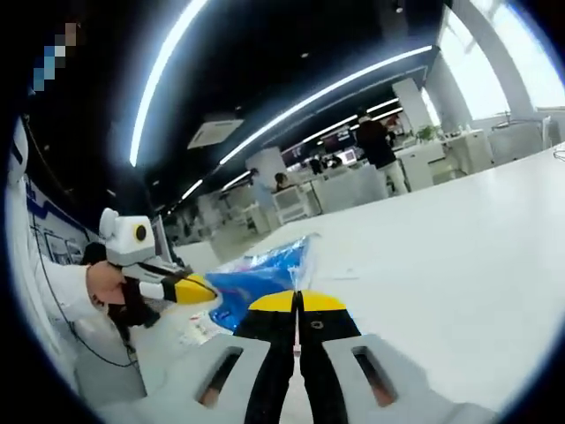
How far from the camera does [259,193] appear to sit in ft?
12.35

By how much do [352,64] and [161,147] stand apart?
156.89 inches

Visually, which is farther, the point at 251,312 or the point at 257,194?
the point at 257,194

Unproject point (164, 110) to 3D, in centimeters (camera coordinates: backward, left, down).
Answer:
(-194.5, 184.1, -135.8)

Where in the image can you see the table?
[459,247]

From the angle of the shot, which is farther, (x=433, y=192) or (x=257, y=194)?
(x=257, y=194)

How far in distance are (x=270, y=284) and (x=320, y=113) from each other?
5573 mm

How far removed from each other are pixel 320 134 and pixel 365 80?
2101 millimetres

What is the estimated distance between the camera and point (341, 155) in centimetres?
328.3

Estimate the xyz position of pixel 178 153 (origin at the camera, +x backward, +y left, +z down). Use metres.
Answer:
(-3.446, 2.524, -1.157)

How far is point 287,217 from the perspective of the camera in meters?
3.19

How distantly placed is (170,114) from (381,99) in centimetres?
532.2

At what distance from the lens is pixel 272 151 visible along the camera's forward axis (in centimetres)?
556.4

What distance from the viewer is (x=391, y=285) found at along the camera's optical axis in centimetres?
33.3

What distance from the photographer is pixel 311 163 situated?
3.72 m

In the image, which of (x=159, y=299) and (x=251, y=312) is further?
(x=159, y=299)

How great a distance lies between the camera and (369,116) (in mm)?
2453

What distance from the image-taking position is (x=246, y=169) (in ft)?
17.34

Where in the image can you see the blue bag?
(260,278)
